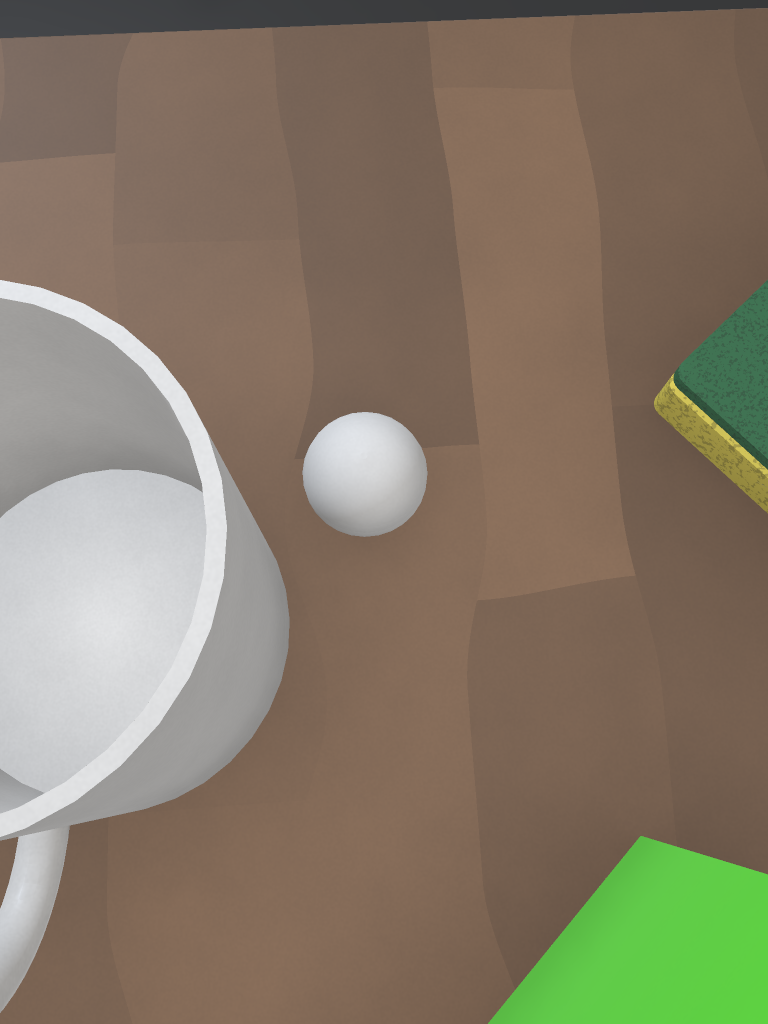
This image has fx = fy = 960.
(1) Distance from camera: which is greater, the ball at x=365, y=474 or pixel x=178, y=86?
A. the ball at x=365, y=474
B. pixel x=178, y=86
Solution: B
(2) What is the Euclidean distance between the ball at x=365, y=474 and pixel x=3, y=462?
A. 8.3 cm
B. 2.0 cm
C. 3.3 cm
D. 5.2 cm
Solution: A
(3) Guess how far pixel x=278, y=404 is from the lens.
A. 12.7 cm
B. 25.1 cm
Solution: B
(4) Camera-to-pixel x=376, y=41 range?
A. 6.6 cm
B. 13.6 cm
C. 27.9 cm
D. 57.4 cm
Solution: C
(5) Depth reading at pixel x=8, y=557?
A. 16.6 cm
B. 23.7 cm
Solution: B
